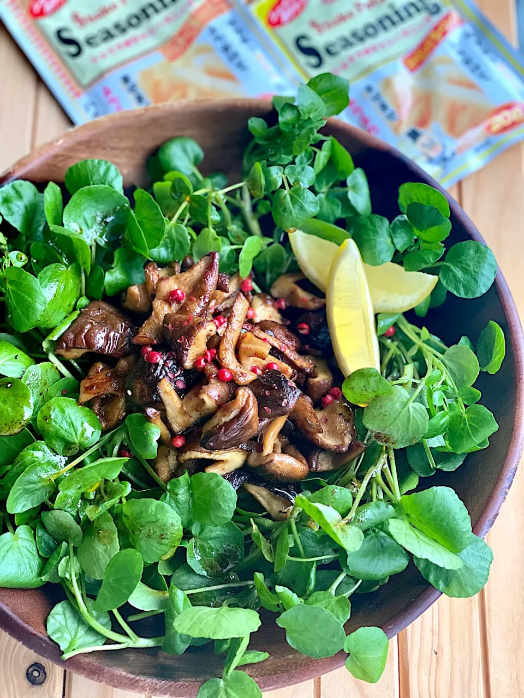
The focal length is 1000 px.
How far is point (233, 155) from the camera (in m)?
0.53
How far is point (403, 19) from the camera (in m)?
0.65
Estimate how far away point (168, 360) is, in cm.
44.3
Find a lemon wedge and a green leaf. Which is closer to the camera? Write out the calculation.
Lemon wedge: pixel (379, 278), depth ≈ 49.5 cm
Green leaf: pixel (217, 622), depth ≈ 40.1 cm
Compare the depths: 40.1 < 49.5
Closer to the camera: green leaf
